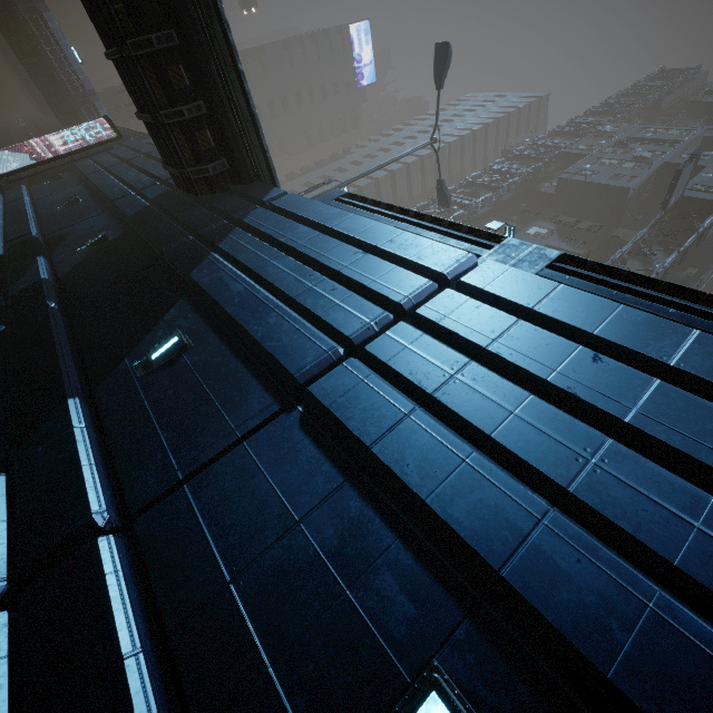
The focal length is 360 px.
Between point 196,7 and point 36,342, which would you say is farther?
point 196,7

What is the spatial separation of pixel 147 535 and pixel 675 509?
4688mm

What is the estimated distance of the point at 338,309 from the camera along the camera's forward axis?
5.36 m

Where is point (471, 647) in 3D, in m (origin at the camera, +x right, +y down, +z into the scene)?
(0.83, 2.09, 2.55)

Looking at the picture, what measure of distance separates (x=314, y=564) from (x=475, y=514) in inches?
57.4

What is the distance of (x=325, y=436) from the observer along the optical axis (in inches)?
159

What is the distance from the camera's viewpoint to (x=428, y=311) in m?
4.94

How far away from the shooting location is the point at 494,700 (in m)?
2.35

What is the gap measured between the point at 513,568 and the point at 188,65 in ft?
38.4

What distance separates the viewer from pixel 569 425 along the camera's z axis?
339cm

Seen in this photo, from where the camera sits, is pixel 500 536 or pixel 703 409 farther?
pixel 703 409

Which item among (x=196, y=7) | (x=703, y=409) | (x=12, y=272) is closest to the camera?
(x=703, y=409)

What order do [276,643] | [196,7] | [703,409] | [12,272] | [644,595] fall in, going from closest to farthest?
[644,595] < [276,643] < [703,409] < [196,7] < [12,272]

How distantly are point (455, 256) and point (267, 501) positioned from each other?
4.53 metres

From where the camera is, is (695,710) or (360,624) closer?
(695,710)

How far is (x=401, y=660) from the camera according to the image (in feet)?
8.46

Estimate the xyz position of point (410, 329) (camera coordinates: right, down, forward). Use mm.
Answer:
(720, -364, 4750)

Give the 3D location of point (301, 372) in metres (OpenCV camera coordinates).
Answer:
(-0.70, 0.21, 4.54)

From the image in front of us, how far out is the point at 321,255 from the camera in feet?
21.7

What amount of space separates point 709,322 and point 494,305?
2.58 meters

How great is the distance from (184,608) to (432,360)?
11.2 ft

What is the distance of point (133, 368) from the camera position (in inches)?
221

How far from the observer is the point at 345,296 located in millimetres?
5547
